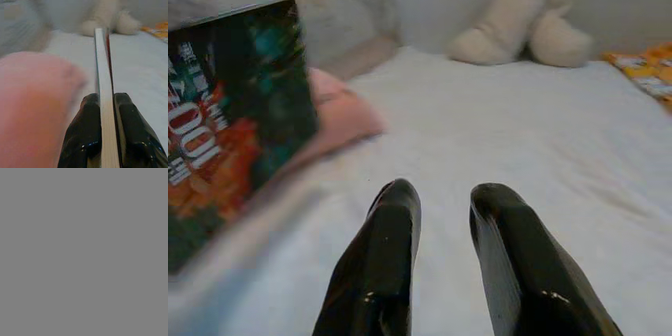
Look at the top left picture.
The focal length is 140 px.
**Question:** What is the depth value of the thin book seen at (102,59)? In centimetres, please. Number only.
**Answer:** 12.1

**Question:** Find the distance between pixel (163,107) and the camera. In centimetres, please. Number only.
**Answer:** 39.8

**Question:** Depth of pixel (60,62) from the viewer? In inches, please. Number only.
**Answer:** 16.3

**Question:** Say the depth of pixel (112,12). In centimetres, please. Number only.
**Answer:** 100.0

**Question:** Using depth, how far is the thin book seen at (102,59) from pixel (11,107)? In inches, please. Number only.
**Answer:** 7.3

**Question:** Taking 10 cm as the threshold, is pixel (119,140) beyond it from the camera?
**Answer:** No

